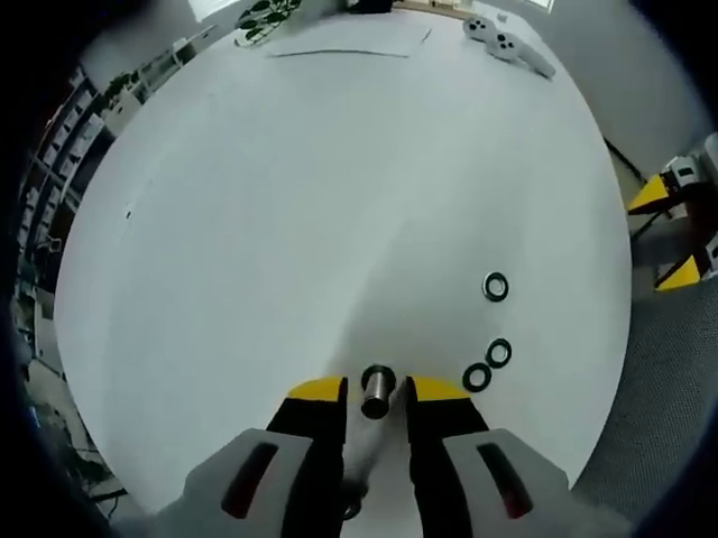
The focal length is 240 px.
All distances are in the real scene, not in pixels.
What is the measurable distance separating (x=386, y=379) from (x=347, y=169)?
149 millimetres

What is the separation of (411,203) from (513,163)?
0.109m

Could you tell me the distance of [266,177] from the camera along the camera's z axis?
173 mm

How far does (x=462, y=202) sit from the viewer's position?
157mm

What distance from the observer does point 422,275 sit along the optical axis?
146 millimetres

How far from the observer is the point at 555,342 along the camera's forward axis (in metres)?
0.128

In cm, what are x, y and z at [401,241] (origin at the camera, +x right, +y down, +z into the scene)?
(1.9, -2.0, 15.2)

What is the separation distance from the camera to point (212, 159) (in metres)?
0.188

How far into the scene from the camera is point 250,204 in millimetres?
167

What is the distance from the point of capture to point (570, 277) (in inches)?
5.44

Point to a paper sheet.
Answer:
(337, 45)

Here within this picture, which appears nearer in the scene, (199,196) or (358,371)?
(358,371)

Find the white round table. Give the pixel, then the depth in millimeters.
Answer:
(281, 224), 160 millimeters

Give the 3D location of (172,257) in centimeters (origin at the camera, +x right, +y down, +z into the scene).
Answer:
(-18.4, -1.5, 16.1)

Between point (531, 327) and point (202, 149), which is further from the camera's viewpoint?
point (202, 149)

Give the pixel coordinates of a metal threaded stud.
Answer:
[376, 390]

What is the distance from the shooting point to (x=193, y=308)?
0.148 meters

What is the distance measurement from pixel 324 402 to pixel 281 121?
244 millimetres

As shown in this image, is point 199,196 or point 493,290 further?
point 199,196

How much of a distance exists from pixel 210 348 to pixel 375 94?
276 mm
